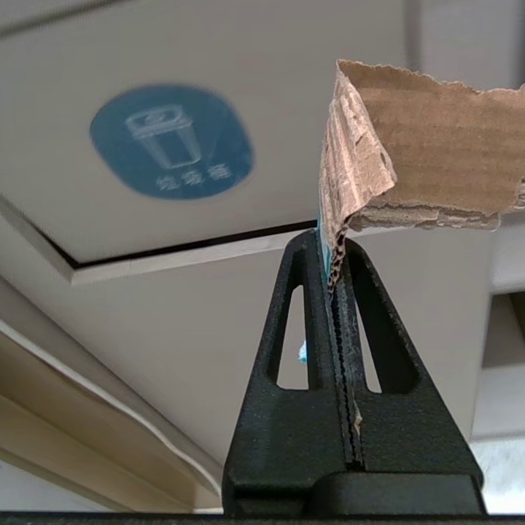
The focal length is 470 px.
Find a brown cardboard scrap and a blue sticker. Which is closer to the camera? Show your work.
Brown cardboard scrap: at (432, 157), depth ~ 12.5 cm
Blue sticker: at (170, 141), depth ~ 30.0 cm
Compare the depths: 12.5 < 30.0
Closer: brown cardboard scrap
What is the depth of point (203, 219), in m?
0.364
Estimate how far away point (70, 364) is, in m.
0.467
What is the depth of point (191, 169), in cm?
32.1
